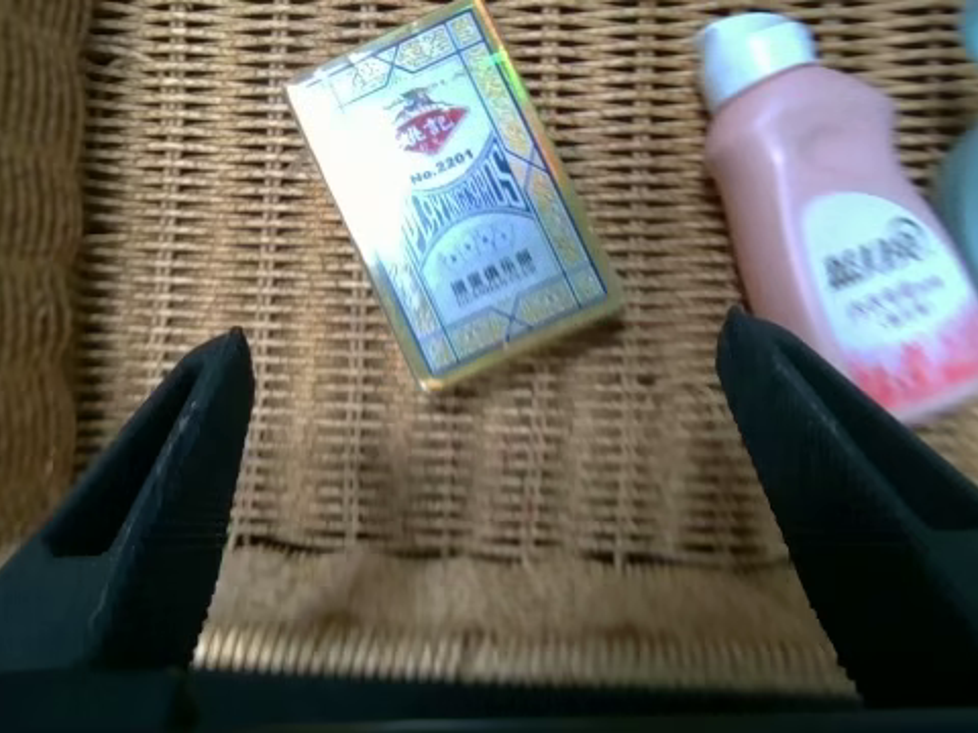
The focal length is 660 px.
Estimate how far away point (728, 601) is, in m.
0.166
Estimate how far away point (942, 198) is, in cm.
18.0
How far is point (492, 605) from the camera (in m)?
0.157
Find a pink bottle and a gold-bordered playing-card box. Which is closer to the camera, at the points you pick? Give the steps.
Pink bottle: at (848, 261), depth ~ 16.5 cm
Gold-bordered playing-card box: at (459, 204), depth ~ 18.6 cm
Compare the depths: 16.5 < 18.6
Answer: pink bottle
